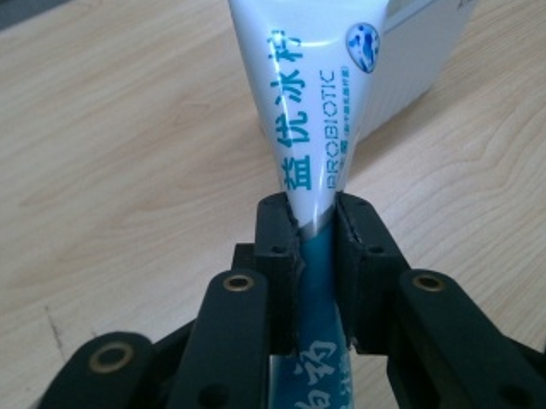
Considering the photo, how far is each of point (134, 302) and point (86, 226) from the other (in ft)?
0.218

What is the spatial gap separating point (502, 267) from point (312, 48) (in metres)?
0.213

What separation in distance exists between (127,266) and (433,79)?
0.257 m

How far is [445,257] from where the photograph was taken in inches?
9.57

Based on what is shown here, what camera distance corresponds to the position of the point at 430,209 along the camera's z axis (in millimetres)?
257

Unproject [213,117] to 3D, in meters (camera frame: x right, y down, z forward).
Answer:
(-0.047, -0.069, 0.294)

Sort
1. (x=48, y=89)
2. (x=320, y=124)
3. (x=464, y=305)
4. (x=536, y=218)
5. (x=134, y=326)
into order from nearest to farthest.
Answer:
(x=464, y=305), (x=320, y=124), (x=134, y=326), (x=536, y=218), (x=48, y=89)

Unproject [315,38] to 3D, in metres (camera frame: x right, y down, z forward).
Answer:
(0.012, -0.045, 0.100)

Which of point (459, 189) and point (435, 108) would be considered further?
point (435, 108)

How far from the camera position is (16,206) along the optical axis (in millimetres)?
267

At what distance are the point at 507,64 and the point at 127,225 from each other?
32.8 centimetres

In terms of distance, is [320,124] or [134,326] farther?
[134,326]

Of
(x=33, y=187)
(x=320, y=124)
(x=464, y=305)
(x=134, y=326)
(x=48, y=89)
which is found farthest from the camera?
(x=48, y=89)

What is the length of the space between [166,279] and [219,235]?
0.147 ft

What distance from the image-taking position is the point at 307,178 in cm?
9.8

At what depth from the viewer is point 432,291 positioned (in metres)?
0.069

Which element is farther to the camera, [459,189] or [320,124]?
[459,189]

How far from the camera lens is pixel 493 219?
0.828 ft

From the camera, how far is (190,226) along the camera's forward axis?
0.842 feet

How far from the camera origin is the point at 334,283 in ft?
0.314

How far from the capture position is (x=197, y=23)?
33.7 cm

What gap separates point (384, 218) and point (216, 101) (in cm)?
15.9

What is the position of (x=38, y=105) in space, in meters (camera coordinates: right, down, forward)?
(-0.193, -0.082, 0.304)
